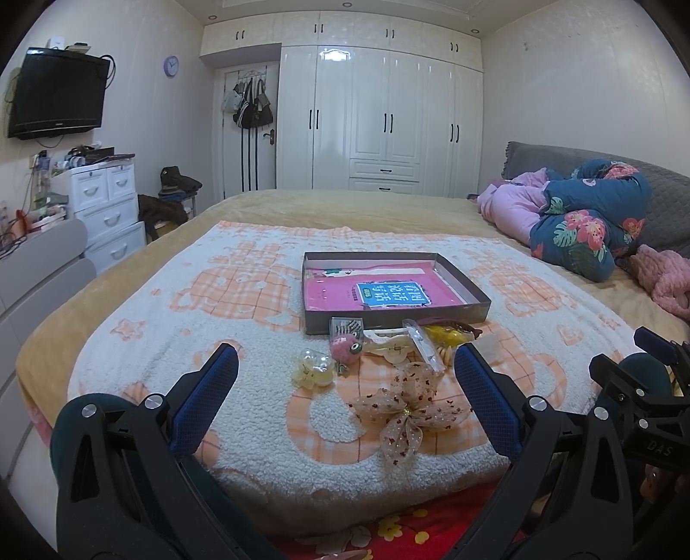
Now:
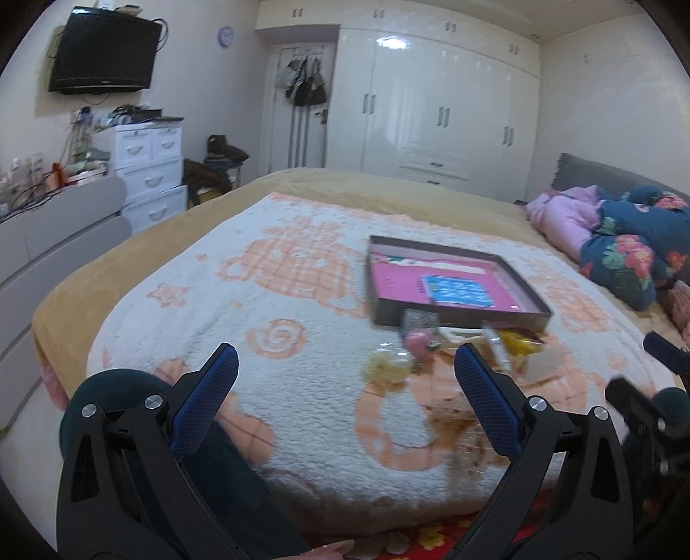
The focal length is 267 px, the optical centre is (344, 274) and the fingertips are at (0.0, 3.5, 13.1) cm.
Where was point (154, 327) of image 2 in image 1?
[117, 359]
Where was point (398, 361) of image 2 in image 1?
[320, 366]
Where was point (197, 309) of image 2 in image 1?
[152, 339]
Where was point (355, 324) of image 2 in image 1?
[289, 337]
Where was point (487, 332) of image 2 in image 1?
[410, 330]
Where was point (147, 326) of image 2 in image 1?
[112, 358]
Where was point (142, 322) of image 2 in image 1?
[108, 356]
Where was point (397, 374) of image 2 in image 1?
[321, 378]
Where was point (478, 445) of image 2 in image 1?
[403, 437]
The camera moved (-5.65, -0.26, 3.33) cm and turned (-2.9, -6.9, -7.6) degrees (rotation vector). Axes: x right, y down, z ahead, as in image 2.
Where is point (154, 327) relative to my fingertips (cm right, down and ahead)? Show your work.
Match in image 1: (117, 359)
Lens distortion: too large to triangulate
Depth by eye ≈ 24.7 cm
Right of the camera ≈ -22.2 cm
Down from the camera ≈ 6.2 cm
Offset = (right, down, depth) - fingertips = (-22.2, 6.2, 24.7) - (0.0, 3.5, 13.1) = (-22.2, 2.7, 11.6) cm
Between the fingers? no
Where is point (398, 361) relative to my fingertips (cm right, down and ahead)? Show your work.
Match in image 1: (320, 366)
Lens distortion: too large to triangulate
Depth by eye ≈ 24.4 cm
Right of the camera ≈ 5.2 cm
Down from the camera ≈ 8.5 cm
Offset = (right, down, depth) - fingertips = (5.2, 8.5, 24.4) - (0.0, 3.5, 13.1) = (5.2, 5.0, 11.3) cm
Between the fingers? no
